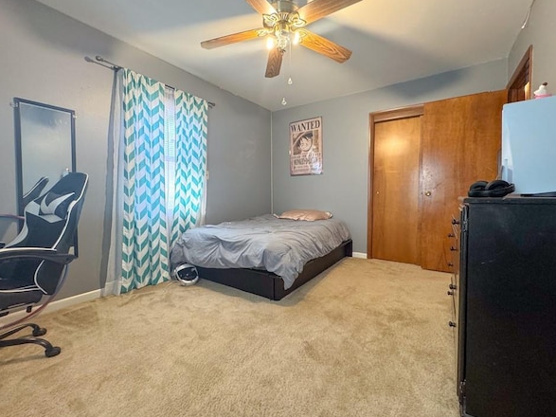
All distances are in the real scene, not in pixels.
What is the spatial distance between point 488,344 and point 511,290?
23 cm

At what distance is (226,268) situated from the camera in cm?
257

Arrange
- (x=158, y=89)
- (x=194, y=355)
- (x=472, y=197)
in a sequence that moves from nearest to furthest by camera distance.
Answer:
(x=472, y=197)
(x=194, y=355)
(x=158, y=89)

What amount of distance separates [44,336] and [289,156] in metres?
3.60

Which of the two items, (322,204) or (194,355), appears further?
(322,204)

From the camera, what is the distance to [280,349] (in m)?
1.58

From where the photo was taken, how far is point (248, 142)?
4011 mm

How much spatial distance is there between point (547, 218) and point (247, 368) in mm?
1519

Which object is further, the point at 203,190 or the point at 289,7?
the point at 203,190

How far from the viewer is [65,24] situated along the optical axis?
6.93 feet

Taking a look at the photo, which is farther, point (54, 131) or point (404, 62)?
point (404, 62)

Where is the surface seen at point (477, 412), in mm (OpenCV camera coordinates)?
(801, 814, 985)

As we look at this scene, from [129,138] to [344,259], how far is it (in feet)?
10.0

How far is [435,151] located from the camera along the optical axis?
292cm

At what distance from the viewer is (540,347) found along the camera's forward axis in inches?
33.4

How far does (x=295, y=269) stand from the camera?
2.23 meters

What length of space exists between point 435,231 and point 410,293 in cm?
103

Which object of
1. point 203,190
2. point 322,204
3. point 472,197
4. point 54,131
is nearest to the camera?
point 472,197

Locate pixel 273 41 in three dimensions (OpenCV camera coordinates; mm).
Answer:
(-34, -1339, 1935)

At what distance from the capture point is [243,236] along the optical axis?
248cm

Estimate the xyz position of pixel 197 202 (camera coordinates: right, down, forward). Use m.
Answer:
(-1.02, -0.09, 3.17)

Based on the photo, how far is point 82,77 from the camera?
2231mm

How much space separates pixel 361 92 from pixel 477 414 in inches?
143
